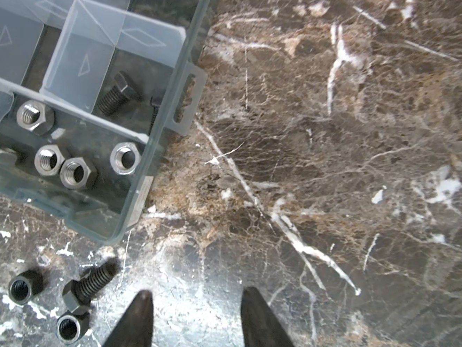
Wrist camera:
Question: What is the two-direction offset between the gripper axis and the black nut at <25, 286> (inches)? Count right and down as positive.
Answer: [-5.6, 3.2]

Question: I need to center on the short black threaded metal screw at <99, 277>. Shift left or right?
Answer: left

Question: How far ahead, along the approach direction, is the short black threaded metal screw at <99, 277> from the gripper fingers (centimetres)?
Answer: 6.4

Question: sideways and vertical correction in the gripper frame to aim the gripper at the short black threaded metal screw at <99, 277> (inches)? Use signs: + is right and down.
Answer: [-2.9, 2.5]

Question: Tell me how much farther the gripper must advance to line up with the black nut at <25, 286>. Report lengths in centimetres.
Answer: 7.1

